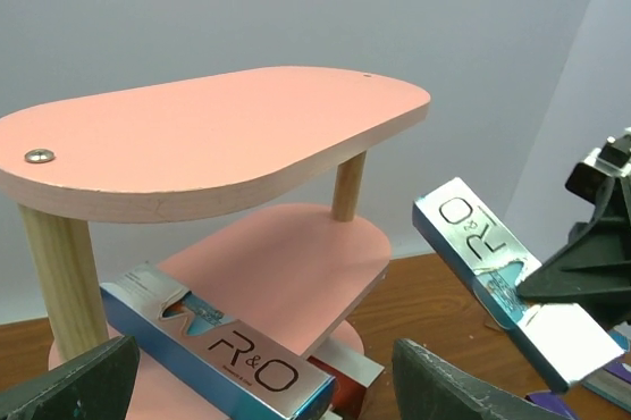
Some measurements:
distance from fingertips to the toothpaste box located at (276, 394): 5.0 in.
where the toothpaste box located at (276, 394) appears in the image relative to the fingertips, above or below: Below.
